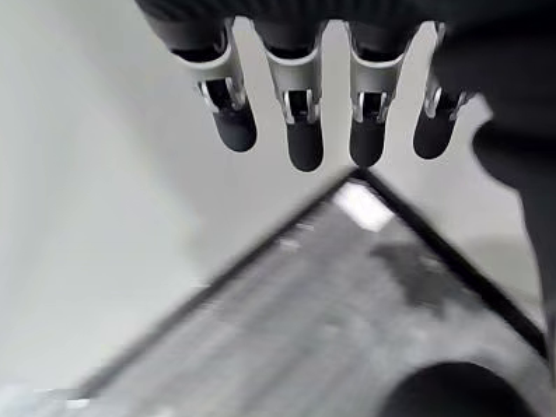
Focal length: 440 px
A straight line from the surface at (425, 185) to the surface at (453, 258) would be 13.5 cm long.
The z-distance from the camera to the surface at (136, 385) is 66.1 cm.
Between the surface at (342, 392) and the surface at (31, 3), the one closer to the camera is the surface at (31, 3).
